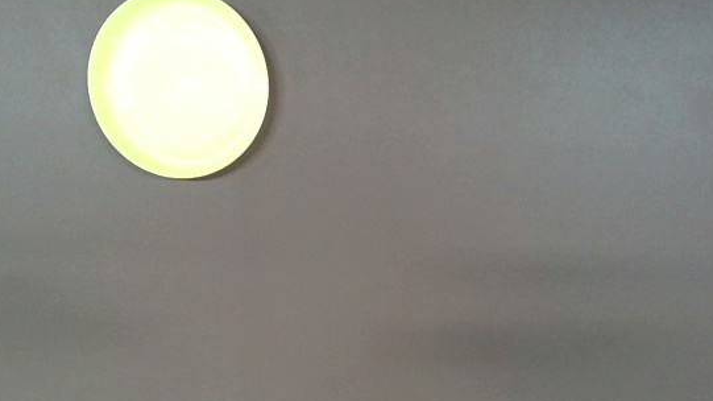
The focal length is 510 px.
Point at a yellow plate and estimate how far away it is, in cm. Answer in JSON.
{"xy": [177, 69], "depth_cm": 52.6}
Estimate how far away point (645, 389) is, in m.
0.583
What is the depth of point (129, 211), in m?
0.565
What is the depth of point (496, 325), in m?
0.574
